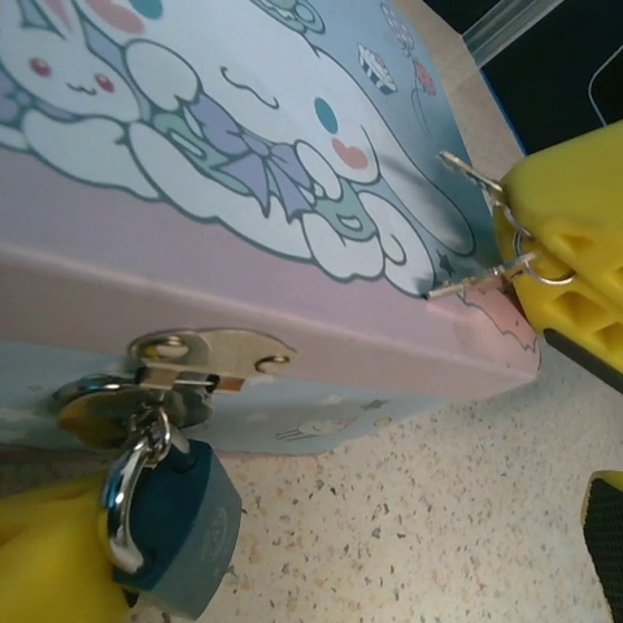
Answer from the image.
If this image were a map with north pointing down, which of the hasp @ (197, 362) or the padlock @ (166, 528) would lie further north?
Answer: the padlock
If you edit the photo so the key @ (447, 290) and the padlock @ (166, 528) trade places, would the key @ (447, 290) then be on the right or left of the padlock @ (166, 528)?
Answer: left
If this photo were rotated 180 degrees, would the key @ (447, 290) end up to the left or right of the padlock @ (166, 528)?
Answer: left
